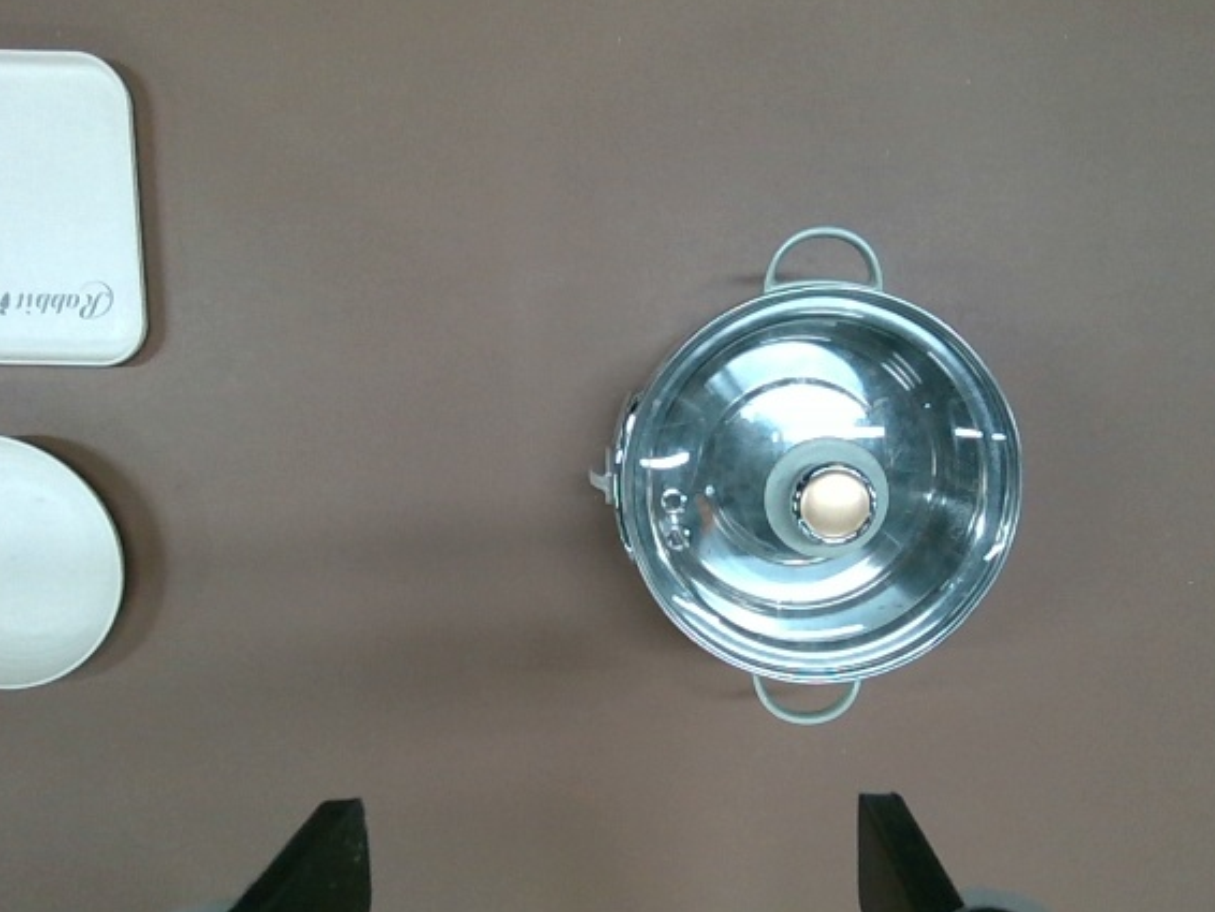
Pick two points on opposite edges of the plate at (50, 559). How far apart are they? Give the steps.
True size: about 17.6 cm
Opposite edges: (50, 456), (50, 681)
Size in the image = 681 - 456 = 225 px
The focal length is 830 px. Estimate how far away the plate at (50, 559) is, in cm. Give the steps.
Depth = focal length * true size / size in the image = 830 * 17.6 / 225 = 64.9 cm
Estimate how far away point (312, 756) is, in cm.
66.8
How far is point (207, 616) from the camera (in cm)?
65.5
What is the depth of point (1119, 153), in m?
0.58
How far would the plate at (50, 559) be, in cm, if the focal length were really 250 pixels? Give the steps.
Depth = focal length * true size / size in the image = 250 * 17.6 / 225 = 19.6 cm
